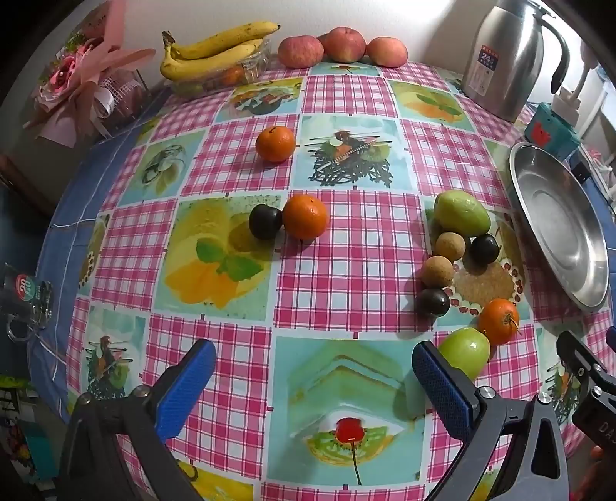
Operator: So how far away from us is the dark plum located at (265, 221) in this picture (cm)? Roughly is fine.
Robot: 18 cm
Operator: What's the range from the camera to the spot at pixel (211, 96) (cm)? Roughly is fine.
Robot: 29 cm
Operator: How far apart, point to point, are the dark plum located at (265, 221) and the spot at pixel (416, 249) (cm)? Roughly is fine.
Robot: 13 cm
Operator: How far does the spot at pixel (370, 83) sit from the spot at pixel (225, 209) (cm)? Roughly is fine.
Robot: 29 cm
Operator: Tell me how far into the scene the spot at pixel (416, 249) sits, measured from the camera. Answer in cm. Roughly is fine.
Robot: 18 cm
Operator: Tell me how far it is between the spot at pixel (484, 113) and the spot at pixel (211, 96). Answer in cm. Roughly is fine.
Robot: 46 cm
